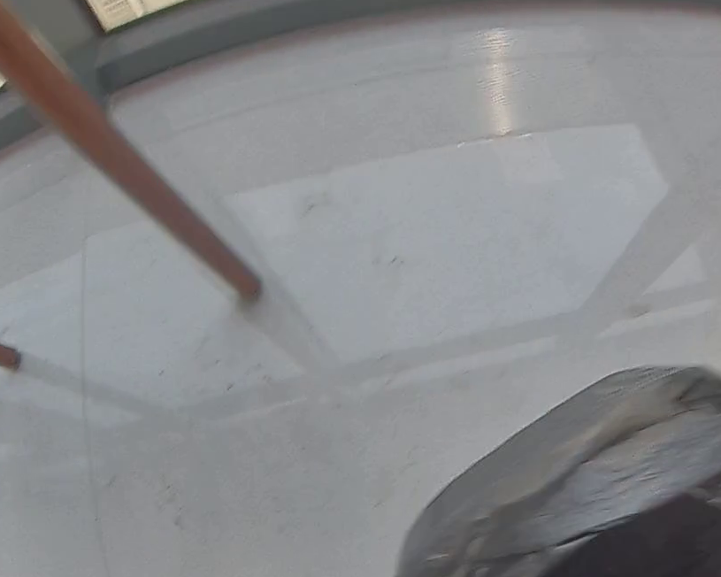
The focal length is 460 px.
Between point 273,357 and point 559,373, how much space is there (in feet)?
0.99

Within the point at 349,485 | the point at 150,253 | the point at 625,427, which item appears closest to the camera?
the point at 625,427

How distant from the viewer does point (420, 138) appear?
573 millimetres

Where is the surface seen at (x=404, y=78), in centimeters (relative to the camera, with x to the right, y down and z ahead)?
(5.0, -28.6, 61.5)

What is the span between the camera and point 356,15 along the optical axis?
650 millimetres

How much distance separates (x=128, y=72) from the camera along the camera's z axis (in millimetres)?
647

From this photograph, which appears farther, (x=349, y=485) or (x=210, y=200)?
(x=210, y=200)

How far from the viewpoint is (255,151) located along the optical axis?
1.968 feet

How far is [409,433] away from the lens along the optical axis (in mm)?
438

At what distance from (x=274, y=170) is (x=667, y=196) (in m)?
0.49

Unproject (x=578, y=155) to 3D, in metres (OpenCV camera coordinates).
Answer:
(0.263, -0.178, 0.537)

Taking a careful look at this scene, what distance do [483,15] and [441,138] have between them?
0.26m

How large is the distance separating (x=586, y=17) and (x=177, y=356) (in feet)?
2.48

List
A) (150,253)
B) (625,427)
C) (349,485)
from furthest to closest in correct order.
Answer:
(150,253), (349,485), (625,427)

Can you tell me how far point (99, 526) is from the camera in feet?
1.48

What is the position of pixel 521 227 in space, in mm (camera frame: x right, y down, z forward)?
(179, -73, 507)

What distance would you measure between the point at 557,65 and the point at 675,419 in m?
0.59

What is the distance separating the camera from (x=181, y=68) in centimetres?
68.0

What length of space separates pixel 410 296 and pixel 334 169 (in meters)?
0.19

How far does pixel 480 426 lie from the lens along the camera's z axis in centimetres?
43.0

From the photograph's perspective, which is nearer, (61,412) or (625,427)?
(625,427)

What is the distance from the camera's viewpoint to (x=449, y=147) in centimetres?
56.2
